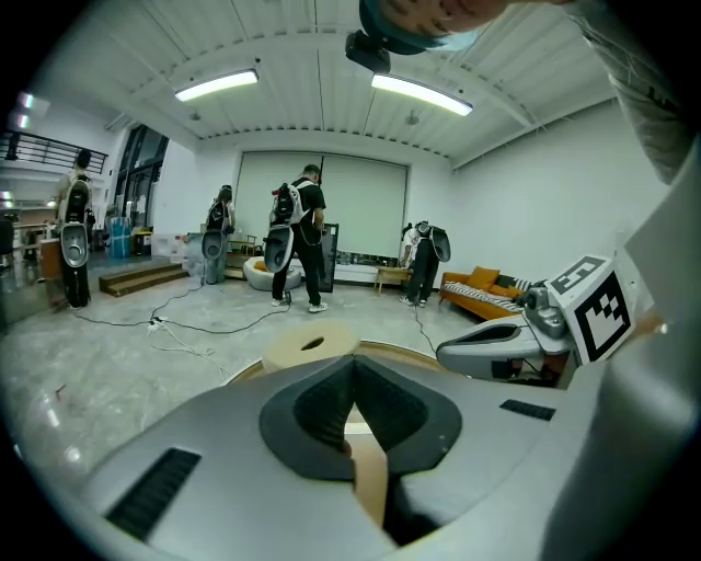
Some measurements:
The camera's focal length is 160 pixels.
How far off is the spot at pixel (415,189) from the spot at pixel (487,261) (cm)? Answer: 202cm or so.
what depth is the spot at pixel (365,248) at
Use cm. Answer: Around 349cm.
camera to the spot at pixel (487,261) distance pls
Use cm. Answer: Its depth is about 243cm.
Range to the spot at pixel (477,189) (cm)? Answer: 266cm from the camera.
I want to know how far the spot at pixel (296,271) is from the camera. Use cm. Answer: Close to 276cm.
